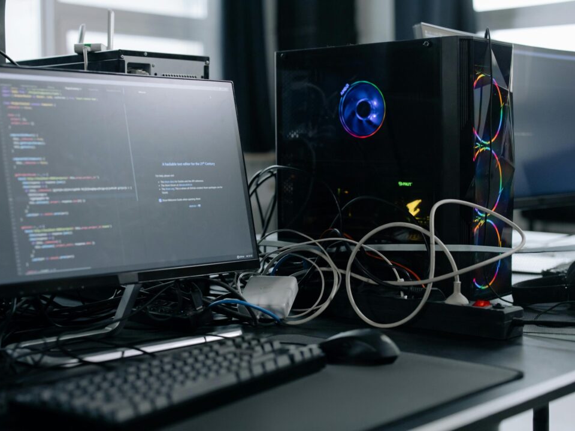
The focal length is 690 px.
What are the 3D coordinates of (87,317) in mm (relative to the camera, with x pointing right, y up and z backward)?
(-298, -152, -1029)

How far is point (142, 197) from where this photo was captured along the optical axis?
3.01 ft

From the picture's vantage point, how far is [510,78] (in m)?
1.19

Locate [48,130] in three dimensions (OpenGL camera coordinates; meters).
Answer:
(-0.30, 0.11, -0.85)

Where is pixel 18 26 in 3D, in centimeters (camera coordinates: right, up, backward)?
(-114, 80, -293)

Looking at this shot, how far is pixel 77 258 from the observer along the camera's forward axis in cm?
84

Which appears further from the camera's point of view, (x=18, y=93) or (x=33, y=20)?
(x=33, y=20)

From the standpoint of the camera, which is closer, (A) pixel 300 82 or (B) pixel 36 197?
(B) pixel 36 197

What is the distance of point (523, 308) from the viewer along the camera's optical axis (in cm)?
113

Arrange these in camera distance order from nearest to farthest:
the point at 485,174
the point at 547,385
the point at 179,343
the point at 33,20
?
1. the point at 547,385
2. the point at 179,343
3. the point at 485,174
4. the point at 33,20

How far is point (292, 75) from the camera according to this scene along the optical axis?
1287mm

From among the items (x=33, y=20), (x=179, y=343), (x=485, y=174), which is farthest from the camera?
(x=33, y=20)

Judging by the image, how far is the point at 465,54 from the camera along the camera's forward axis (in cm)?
109

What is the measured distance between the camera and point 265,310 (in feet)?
3.28

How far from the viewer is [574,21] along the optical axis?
2.86 metres

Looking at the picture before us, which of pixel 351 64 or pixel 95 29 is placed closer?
pixel 351 64

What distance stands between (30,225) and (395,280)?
0.56 metres

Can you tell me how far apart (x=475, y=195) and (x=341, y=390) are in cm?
51

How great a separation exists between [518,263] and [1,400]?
4.10ft

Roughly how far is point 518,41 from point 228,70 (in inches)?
56.9

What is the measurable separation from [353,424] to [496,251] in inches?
22.3

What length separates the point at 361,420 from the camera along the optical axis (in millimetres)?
625

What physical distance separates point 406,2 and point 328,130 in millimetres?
2141
